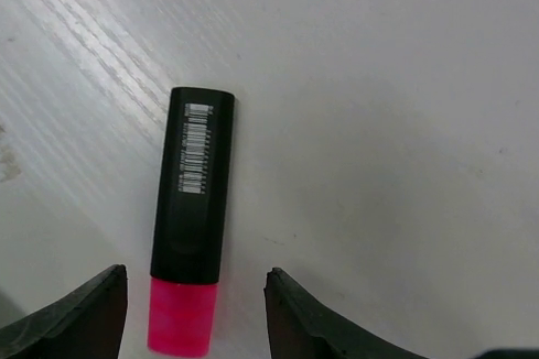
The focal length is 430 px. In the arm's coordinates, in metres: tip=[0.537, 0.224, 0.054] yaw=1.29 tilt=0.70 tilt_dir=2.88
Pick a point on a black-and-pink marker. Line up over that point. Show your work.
Black-and-pink marker: pixel (185, 264)
Where the gripper would land: (197, 263)
Offset right in the image ~ -0.005 m
Offset up in the image ~ 0.000 m
Image right, in the arm's axes = (cos(yaw), sin(yaw)) = (cos(1.29), sin(1.29)) = (0.277, 0.961)
Image up, in the arm's axes = (-sin(yaw), cos(yaw)) = (-0.961, 0.277)
Move = offset right * image right + offset up * image up = -0.005 * (0.277, 0.961) + 0.000 * (-0.961, 0.277) = (-0.001, -0.005) m
Target = tip + move = (0.537, 0.224) + (-0.001, -0.005) = (0.536, 0.219) m
Length of the move = sqrt((-0.001)**2 + (-0.005)**2) = 0.005 m
Lined up already (within 0.02 m)? 0.005 < 0.02, so yes
